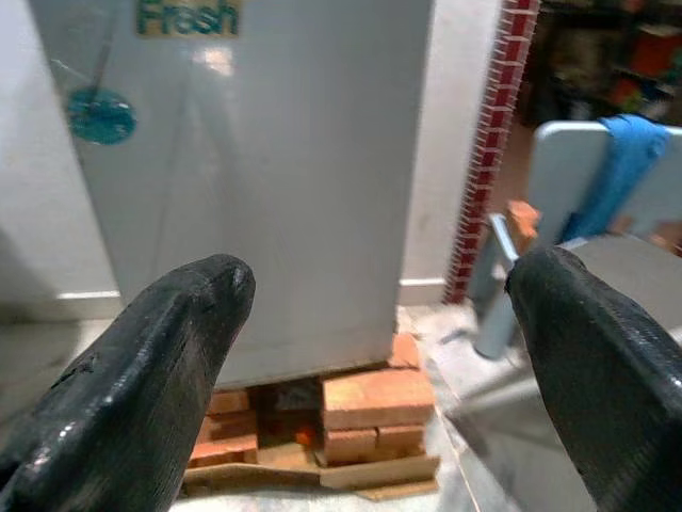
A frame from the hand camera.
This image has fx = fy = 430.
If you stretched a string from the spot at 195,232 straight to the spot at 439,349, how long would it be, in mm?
779
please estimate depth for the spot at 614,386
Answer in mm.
66
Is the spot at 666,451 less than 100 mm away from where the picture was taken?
Yes.
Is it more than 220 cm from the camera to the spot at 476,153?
No.
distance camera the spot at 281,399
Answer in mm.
989
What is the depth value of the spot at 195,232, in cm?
60.4
